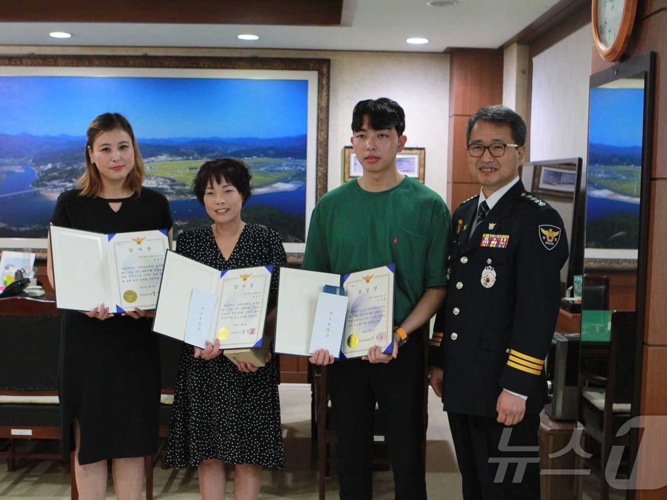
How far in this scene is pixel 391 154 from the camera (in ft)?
6.80

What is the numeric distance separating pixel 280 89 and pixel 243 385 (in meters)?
3.51

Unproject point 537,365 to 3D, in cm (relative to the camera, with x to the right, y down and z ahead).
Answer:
(56, 32, 179)

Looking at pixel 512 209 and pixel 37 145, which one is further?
pixel 37 145

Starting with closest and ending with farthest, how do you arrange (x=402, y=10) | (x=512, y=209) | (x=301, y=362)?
(x=512, y=209) < (x=402, y=10) < (x=301, y=362)

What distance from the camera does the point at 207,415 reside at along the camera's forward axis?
7.19 feet

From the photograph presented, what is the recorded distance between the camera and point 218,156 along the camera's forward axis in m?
5.33

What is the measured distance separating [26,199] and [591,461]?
15.5 ft

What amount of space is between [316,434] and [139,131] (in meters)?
2.96

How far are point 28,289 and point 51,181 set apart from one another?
5.33 ft

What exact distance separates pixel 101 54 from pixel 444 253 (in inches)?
162

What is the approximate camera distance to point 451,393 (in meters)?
1.93

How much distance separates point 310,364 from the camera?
3571 millimetres

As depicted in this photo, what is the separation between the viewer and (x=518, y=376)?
179 cm

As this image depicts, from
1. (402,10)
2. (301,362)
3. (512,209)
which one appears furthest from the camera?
(301,362)

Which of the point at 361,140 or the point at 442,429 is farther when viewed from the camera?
the point at 442,429

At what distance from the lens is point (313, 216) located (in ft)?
7.21

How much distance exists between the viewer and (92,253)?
82.5 inches

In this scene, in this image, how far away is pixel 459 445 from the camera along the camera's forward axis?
2.00 meters

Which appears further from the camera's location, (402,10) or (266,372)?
(402,10)

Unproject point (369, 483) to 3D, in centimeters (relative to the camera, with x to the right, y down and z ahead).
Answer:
(12, 77, 214)

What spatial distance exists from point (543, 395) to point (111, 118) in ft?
5.33

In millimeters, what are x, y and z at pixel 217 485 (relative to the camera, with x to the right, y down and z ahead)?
(-403, 821, 2259)
